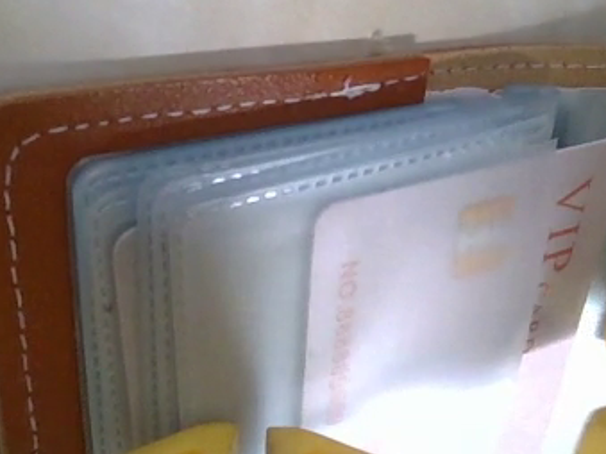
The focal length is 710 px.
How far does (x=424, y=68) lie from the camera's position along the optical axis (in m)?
0.092

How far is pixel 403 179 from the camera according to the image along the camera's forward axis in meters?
0.088

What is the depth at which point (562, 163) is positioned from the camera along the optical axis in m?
0.103

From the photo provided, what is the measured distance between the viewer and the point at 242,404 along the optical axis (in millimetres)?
91

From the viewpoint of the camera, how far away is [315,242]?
0.278ft

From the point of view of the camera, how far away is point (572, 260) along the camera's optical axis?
0.378 feet

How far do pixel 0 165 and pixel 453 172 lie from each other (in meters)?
0.055

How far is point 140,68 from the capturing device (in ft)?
0.241

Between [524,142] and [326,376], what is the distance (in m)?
0.042

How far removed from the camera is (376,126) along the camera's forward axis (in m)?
0.087

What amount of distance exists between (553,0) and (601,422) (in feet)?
0.194

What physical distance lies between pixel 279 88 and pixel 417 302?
1.46 inches

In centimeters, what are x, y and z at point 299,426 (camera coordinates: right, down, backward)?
(-0.1, 2.7, -9.8)

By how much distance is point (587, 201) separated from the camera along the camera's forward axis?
0.361 ft

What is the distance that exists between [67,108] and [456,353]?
70 mm

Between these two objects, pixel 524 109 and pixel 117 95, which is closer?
pixel 117 95

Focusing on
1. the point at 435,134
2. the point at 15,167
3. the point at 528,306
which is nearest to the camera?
the point at 15,167

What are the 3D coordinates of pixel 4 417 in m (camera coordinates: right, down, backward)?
(-0.034, 0.022, -0.079)

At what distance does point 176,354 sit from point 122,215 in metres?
0.019

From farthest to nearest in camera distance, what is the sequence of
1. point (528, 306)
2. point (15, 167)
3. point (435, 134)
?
point (528, 306) → point (435, 134) → point (15, 167)

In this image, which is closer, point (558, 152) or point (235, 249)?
point (235, 249)

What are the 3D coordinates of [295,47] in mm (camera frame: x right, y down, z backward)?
(-1, -21, -83)
